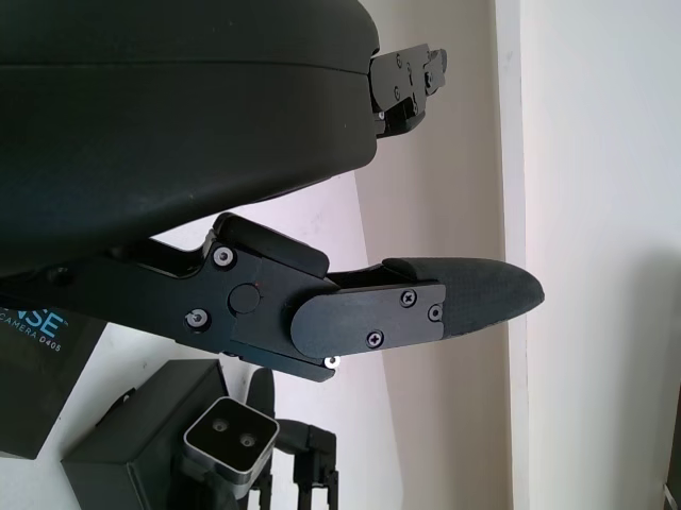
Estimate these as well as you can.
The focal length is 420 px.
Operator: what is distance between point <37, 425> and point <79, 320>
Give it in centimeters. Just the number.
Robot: 3.4
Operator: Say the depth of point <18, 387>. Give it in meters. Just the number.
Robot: 0.127
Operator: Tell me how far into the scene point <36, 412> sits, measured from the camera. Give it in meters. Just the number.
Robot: 0.132
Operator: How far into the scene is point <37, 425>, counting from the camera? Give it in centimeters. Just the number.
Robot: 13.2
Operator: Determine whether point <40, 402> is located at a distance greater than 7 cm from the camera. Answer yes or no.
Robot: Yes.
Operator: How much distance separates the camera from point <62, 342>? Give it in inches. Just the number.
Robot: 5.5
